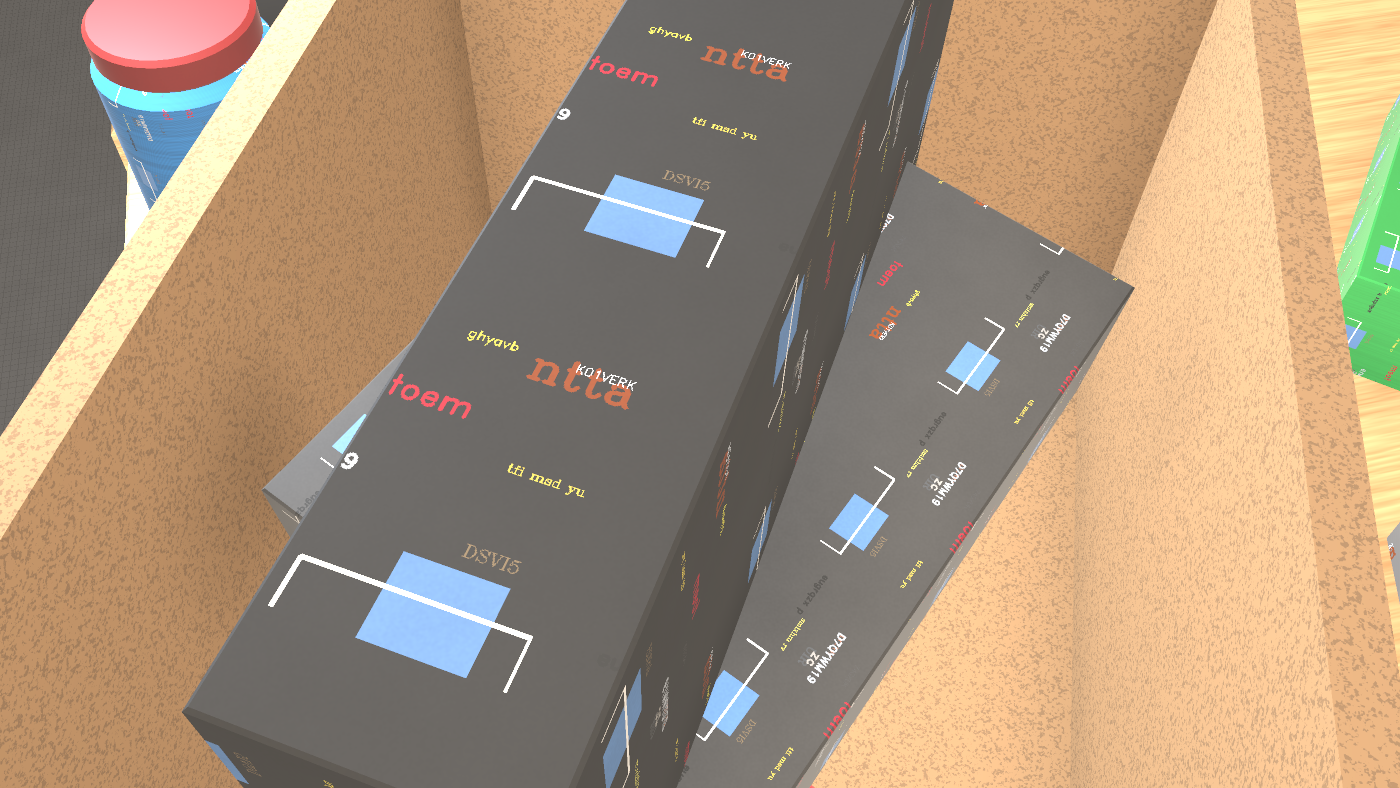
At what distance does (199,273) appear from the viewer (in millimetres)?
335

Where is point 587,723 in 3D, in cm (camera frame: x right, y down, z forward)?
(-1.6, 4.7, 18.5)

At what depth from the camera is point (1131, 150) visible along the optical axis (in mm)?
492

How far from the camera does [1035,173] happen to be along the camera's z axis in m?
0.510

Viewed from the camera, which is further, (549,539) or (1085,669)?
(1085,669)

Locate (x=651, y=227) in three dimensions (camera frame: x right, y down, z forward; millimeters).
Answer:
(-9, -31, 239)

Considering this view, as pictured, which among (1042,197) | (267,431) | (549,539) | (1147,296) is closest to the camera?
(549,539)

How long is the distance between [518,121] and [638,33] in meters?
0.280

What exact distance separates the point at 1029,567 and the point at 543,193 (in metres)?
0.340

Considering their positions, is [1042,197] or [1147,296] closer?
[1147,296]

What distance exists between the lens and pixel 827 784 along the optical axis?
465 millimetres

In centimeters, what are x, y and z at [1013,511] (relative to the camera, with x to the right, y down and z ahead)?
(13.1, 4.9, 53.9)

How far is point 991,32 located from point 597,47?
0.241 meters

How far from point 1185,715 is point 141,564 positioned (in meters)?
0.276

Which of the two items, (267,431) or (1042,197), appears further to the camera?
(1042,197)

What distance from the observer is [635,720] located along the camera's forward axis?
21.5 centimetres

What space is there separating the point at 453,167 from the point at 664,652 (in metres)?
0.342

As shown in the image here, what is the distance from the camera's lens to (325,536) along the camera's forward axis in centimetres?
20.1

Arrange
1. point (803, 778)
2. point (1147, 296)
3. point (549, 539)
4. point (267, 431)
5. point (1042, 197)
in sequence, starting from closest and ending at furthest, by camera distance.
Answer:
point (549, 539)
point (803, 778)
point (267, 431)
point (1147, 296)
point (1042, 197)

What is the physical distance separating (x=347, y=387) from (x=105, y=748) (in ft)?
0.509

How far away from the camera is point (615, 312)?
22.8cm

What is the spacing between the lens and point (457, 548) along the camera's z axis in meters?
0.200

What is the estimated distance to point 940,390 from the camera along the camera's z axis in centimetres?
36.8
